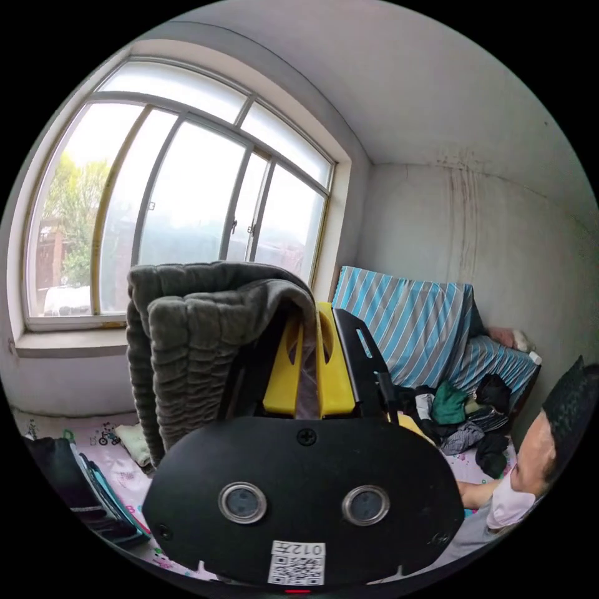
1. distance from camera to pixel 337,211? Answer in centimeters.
It's about 204.2 cm away.
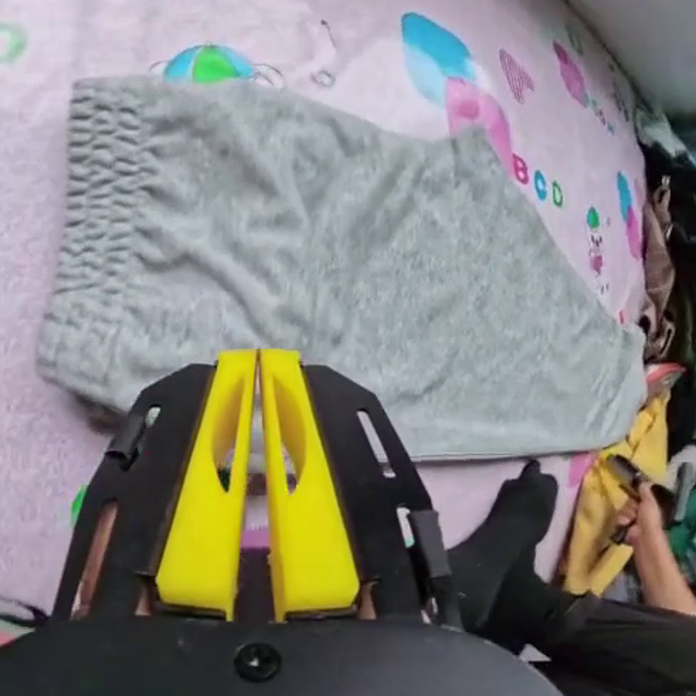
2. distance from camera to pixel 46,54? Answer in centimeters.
It's about 19.7 cm away.
